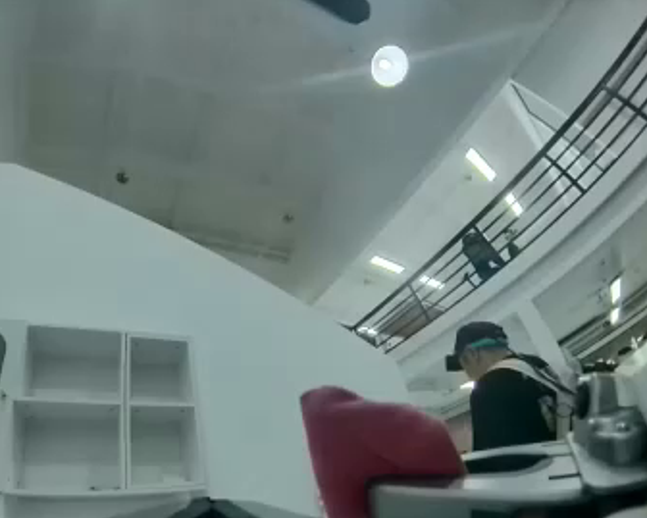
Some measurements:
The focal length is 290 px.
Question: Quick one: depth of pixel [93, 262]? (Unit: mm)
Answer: 1409 millimeters

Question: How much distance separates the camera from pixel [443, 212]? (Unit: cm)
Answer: 580.9 centimeters

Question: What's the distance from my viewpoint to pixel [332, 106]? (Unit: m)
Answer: 4.573 meters

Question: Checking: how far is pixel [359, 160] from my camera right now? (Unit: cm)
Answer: 511.4 centimeters

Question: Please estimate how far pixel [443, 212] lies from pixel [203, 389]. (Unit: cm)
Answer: 556.0 centimeters

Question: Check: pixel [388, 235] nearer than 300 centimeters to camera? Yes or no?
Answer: no

